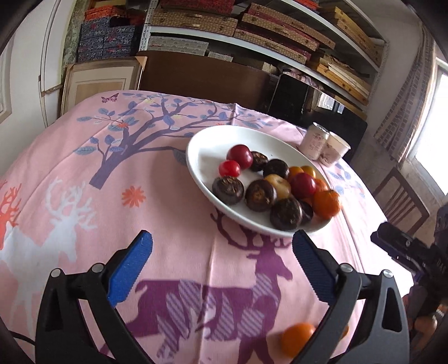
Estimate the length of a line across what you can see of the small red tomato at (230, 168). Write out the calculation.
Actual size ~ 3.0 cm
Opposite edges: (218, 168), (240, 168)
Size in the image = 240 - 218 = 22 px
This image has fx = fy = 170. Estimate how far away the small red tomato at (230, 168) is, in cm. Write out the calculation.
Distance = focal length * actual size / size in the image = 170 * 3.0 / 22 = 23.2 cm
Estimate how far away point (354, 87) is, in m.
0.915
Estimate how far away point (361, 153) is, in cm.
119.4
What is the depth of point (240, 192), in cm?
20.7
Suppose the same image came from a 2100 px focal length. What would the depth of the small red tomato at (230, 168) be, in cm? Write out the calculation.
Distance = focal length * actual size / size in the image = 2100 * 3.0 / 22 = 286.4 cm
